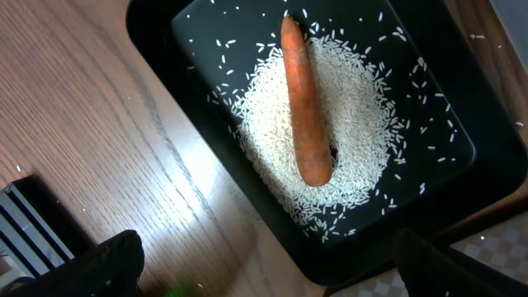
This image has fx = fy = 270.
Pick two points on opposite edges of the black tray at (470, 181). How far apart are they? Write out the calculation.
Real span ≈ 18.8 cm
Edge pixels: (220, 158), (450, 18)
Span in pixels = √((450 - 220)² + (158 - 18)²) = 269 px
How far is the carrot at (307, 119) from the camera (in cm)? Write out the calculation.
Real span ≈ 13.1 cm
Edge pixels: (290, 17), (318, 185)
Span in pixels = √((318 - 290)² + (185 - 17)²) = 170 px
Distance = focal length · real span / span in pixels = 270 · 13.1 / 170 = 20.8 cm
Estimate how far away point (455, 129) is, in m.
0.222
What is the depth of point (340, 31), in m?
0.212
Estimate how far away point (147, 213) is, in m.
0.266
